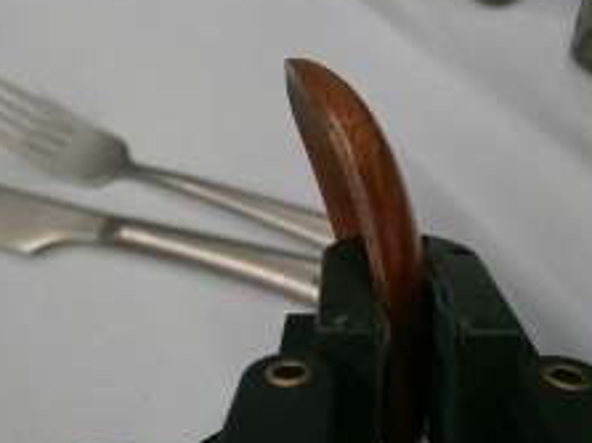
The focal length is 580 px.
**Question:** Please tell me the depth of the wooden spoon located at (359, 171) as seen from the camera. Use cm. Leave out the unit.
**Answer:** 9.0

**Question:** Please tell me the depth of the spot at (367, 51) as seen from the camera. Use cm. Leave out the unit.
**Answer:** 21.6

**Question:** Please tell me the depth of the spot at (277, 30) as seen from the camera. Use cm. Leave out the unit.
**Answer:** 23.2

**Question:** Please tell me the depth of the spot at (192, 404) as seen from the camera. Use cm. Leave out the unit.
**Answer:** 16.4

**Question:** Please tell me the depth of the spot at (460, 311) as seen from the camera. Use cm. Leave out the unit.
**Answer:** 7.4

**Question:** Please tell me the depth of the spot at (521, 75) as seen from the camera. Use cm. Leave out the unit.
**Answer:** 19.6

